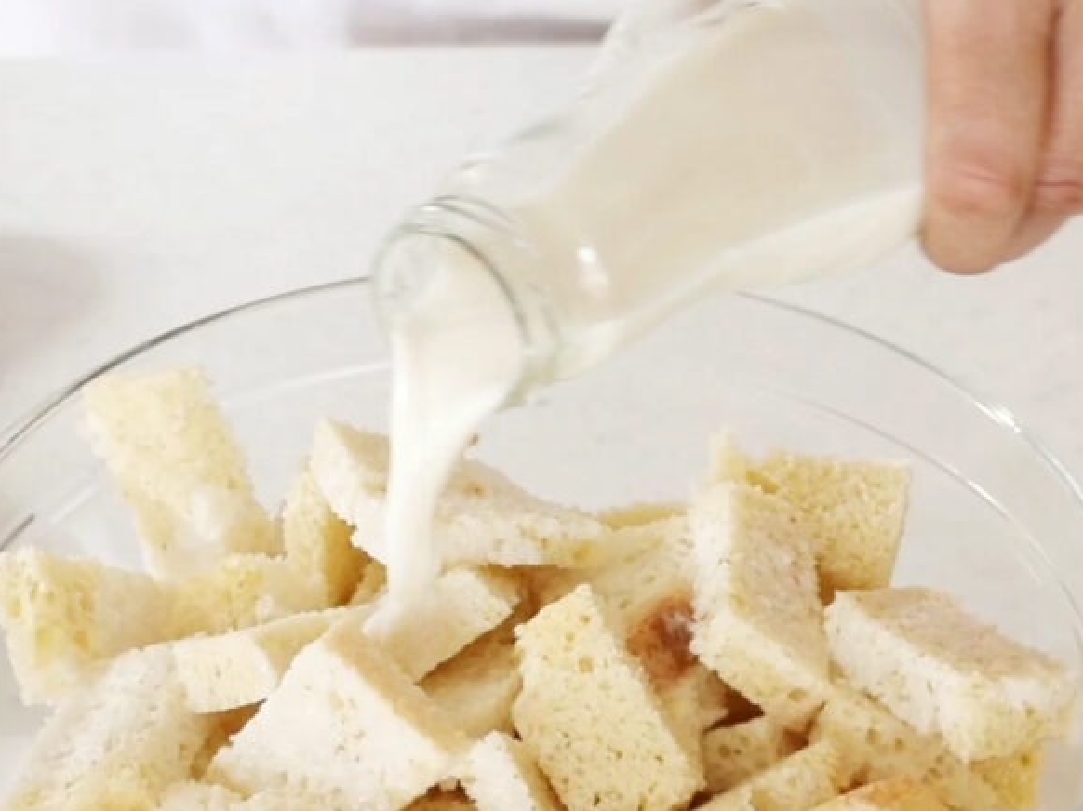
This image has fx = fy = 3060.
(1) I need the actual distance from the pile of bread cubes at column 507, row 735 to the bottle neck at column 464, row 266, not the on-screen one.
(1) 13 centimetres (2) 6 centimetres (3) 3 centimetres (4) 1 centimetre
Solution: 1
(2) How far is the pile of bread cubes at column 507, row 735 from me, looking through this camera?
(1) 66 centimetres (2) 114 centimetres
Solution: 1
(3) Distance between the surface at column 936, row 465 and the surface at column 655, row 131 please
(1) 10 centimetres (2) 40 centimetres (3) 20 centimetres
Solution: 3
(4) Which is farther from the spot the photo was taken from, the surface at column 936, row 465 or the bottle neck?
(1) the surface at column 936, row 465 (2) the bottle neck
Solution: 1
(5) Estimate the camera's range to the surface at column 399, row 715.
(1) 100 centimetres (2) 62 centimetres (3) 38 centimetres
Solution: 2
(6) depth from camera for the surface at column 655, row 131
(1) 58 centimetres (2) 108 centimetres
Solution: 1
